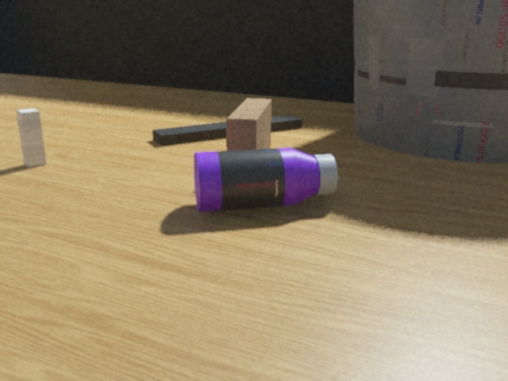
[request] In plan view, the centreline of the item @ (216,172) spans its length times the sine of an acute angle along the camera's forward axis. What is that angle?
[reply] 12°
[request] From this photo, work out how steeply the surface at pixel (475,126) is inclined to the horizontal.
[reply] 85°
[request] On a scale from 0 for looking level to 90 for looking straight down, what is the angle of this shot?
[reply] 20°
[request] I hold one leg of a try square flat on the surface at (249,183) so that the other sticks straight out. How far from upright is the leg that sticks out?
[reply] 79°
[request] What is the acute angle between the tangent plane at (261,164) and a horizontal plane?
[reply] 43°
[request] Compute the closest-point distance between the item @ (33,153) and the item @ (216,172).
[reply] 17.2 cm
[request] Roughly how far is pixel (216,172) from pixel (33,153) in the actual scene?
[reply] 21.2 cm
